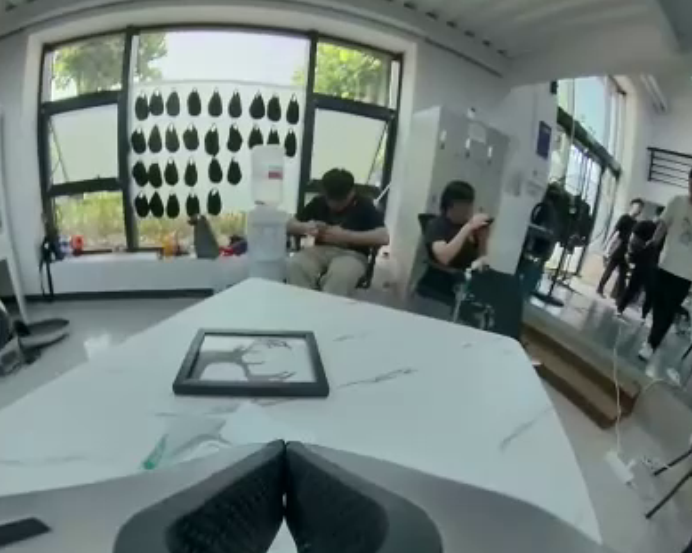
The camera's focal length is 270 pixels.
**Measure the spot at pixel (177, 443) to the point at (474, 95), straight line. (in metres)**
3.7 m

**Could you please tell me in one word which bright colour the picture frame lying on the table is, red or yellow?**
Black

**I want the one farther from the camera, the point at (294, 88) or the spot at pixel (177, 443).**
the point at (294, 88)

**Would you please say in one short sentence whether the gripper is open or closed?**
The gripper is closed, with its two fingers meeting.

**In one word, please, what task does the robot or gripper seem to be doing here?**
Tidying

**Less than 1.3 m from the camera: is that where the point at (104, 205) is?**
no

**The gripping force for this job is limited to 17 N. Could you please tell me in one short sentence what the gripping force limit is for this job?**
The gripping force limit is 17 N.

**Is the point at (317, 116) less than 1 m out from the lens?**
no

